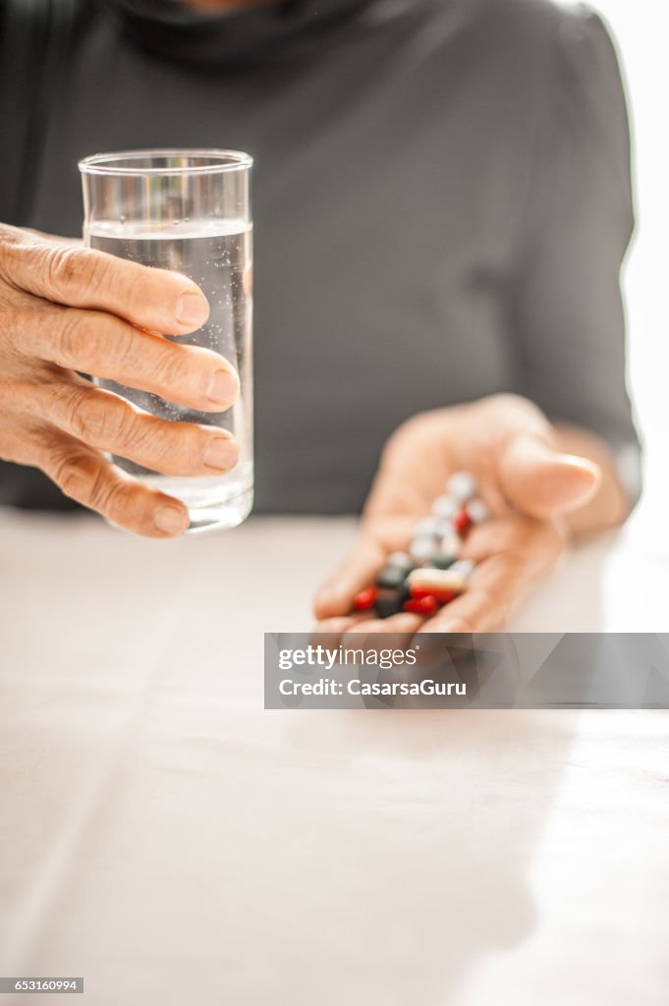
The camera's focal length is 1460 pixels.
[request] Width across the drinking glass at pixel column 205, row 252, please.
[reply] 0.059 meters
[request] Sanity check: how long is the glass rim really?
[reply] 0.064 meters
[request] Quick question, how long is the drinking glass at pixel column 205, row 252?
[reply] 0.138 meters
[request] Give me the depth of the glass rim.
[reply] 0.541 meters
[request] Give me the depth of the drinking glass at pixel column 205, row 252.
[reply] 0.519 meters
